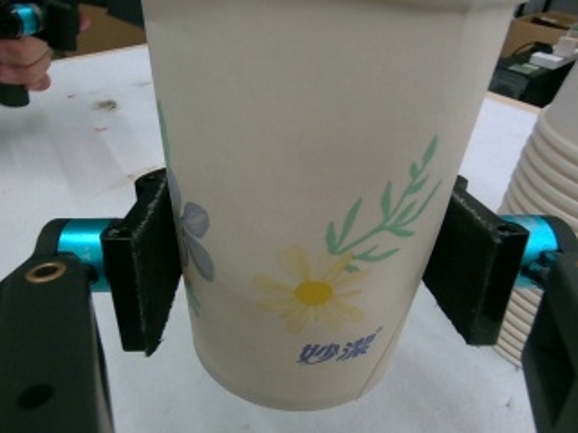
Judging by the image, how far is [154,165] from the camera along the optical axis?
0.301 m

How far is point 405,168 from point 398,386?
13.4 centimetres

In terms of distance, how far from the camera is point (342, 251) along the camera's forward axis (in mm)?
71

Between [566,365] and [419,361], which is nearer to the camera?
[566,365]

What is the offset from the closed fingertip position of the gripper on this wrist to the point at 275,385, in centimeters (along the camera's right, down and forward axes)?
(-0.5, 3.3, -2.2)

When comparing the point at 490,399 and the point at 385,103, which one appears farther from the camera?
the point at 490,399

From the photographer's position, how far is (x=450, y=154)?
7.0 centimetres

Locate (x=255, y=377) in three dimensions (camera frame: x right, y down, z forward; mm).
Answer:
(-8, 38, 91)

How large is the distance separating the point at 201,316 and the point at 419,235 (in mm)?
52

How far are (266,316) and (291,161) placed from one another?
34 mm

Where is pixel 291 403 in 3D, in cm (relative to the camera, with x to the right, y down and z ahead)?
(0.1, 4.5, 9.5)

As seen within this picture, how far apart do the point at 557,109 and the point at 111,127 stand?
13.04 inches

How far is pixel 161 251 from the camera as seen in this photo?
8.1cm

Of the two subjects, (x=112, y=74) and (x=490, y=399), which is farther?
(x=112, y=74)

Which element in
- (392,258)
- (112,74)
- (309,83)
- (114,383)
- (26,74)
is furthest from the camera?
(112,74)

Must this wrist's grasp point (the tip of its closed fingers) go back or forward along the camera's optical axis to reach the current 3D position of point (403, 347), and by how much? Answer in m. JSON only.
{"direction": "forward", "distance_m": 0.072}

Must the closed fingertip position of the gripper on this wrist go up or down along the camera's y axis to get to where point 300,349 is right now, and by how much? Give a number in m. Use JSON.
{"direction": "down", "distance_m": 0.022}

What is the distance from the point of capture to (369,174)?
0.208 feet

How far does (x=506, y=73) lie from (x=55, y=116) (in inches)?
59.49

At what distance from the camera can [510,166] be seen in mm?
318

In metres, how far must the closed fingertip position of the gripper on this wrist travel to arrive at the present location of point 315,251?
0.043

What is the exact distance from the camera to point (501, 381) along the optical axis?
0.572 ft

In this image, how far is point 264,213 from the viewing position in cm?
6.7

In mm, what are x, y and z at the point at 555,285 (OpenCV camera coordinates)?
(44, 12, 68)

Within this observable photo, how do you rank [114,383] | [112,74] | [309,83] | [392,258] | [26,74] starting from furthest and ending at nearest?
1. [112,74]
2. [26,74]
3. [114,383]
4. [392,258]
5. [309,83]

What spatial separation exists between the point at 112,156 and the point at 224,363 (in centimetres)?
26.4

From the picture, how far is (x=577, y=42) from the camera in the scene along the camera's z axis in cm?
145.6
